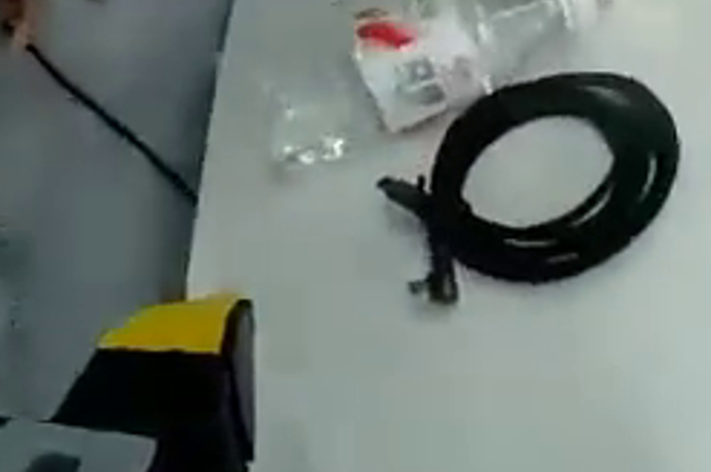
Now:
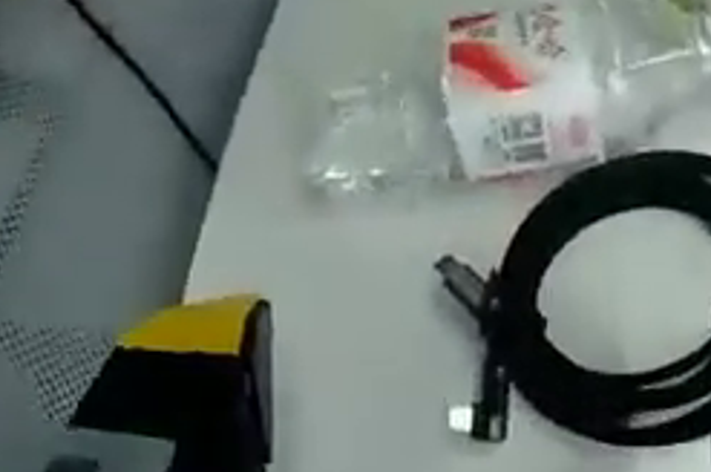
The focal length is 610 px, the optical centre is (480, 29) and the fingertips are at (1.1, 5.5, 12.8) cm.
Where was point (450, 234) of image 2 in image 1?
[386, 168]
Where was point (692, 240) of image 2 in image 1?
[577, 129]
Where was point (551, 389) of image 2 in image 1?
[484, 247]
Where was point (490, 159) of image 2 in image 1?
[404, 107]
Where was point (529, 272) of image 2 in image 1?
[453, 176]
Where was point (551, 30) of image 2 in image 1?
[427, 1]
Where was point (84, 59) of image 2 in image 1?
[70, 114]
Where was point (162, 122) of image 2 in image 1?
[142, 162]
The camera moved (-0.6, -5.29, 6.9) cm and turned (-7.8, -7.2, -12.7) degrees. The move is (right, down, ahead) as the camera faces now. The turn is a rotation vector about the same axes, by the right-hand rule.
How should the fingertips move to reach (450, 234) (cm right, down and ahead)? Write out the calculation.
Same point in image 1: (386, 168)
Lens distortion: small
Corrected for the turn = (386, 168) rotated by (7.8, 7.2, 12.7) degrees = (446, 67)
Parallax in y = 67 − 234 = -167 px
Pixels from centre = 67 − 29 = 38 px
Depth = (focal length × move down − pixels from centre × move ahead) ÷ parallax = (610 × (-5.29) − 38 × 6.9) ÷ (-167) = (-3226.9 − 262.2) ÷ (-167) = -3489.1 ÷ (-167) = 20.9 cm
Right of the camera ≈ -1.1 cm
Down from the camera ≈ 7.3 cm
From the fingertips = (right, down, depth) − fingertips = (-1.1, 7.3, 20.9) − (1.1, 5.5, 12.8) = (-2.2, 1.8, 8.1) cm
Between the fingers? no
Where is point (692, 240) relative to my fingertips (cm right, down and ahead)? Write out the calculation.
Same point in image 1: (577, 129)
Lens distortion: too large to triangulate
Estimated depth ≈ 19.5 cm
Right of the camera ≈ 7.4 cm
Down from the camera ≈ 7.4 cm
From the fingertips = (right, down, depth) − fingertips = (7.4, 7.4, 19.5) − (1.1, 5.5, 12.8) = (6.3, 1.9, 6.7) cm
Between the fingers? no
